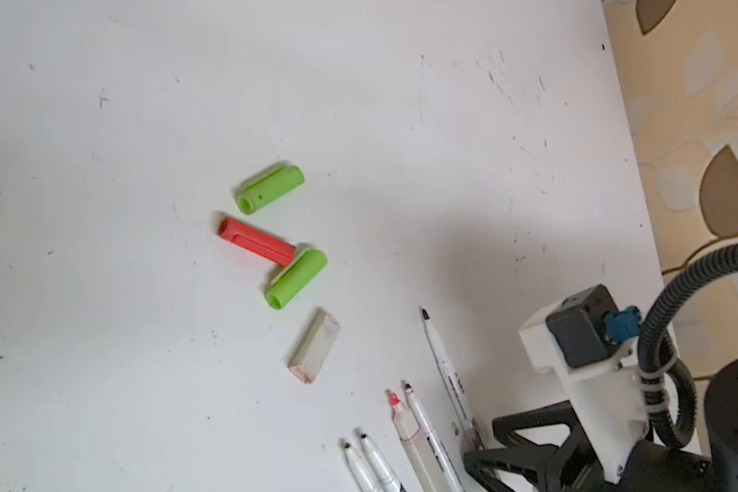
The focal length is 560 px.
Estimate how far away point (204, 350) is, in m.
0.262
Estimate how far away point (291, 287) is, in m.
0.295
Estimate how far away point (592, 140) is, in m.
0.632
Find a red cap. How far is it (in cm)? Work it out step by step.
Position in the image: (255, 240)
Edges: (222, 225), (293, 258)
Apparent size = sqrt((293 - 222)^2 + (258 - 225)^2) = 78 px
Physical size ≈ 3.9 cm
Depth = focal length * physical size / apparent size = 560 * 3.9 / 78 = 28.0 cm
